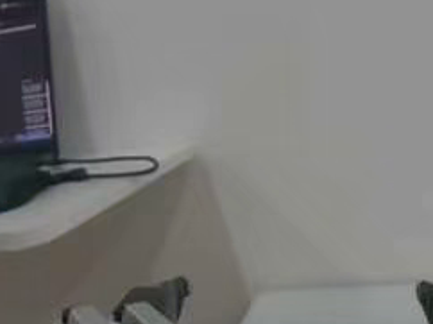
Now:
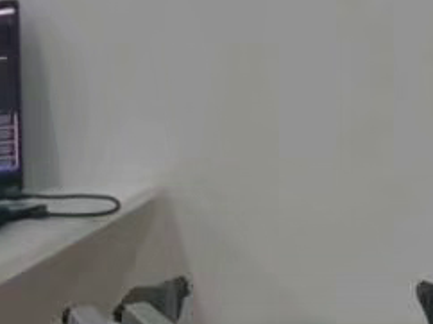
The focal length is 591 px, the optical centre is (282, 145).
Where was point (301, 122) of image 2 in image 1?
[333, 75]
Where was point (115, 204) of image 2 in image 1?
[153, 164]
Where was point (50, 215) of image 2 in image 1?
[91, 177]
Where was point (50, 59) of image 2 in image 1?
[77, 26]
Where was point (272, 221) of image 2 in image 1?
[308, 176]
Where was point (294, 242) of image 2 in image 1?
[331, 197]
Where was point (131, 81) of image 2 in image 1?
[159, 43]
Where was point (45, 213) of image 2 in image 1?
[85, 176]
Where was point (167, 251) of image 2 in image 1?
[204, 208]
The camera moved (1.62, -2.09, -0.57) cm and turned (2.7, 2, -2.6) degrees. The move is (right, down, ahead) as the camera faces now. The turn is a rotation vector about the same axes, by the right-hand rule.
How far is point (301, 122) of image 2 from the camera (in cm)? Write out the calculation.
Same point in image 1: (333, 75)
Lens distortion: small
Corrected for the turn = (333, 75) rotated by (-2.7, -2, 2.6) degrees = (315, 105)
Shift in y = 105 − 122 = -17 px
Pixels from centre = 105 − 145 = -40 px
Depth = (focal length × move down − pixels from centre × move ahead) ÷ shift = (591 × (-2.09) − (-40) × (-0.57)) ÷ (-17) = (-1235.19 − 22.8) ÷ (-17) = -1257.99 ÷ (-17) = 74.0 cm
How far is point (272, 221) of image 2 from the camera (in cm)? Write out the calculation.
Same point in image 1: (308, 176)
Lens distortion: small
Corrected for the turn = (308, 176) rotated by (-2.7, -2, 2.6) degrees = (285, 205)
Shift in y = 205 − 221 = -16 px
Pixels from centre = 205 − 145 = 60 px
Depth = (focal length × move down − pixels from centre × move ahead) ÷ shift = (591 × (-2.09) − 60 × (-0.57)) ÷ (-16) = (-1235.19 − (-34.2)) ÷ (-16) = -1200.99 ÷ (-16) = 75.1 cm
